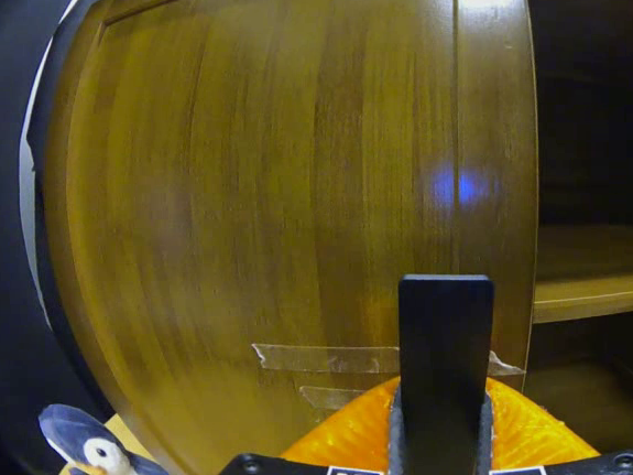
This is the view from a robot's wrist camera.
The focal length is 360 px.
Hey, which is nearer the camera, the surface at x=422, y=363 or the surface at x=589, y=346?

Looks like the surface at x=422, y=363.

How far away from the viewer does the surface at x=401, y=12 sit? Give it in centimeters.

Somewhere near 11.7 cm.

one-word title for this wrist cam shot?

Cabinet

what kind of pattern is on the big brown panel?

vertical wood grain

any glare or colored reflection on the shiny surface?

yes, a blue glare spot on the right

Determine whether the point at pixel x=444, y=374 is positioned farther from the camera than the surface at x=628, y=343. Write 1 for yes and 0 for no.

0

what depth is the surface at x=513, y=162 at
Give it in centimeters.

Roughly 11.5 cm.

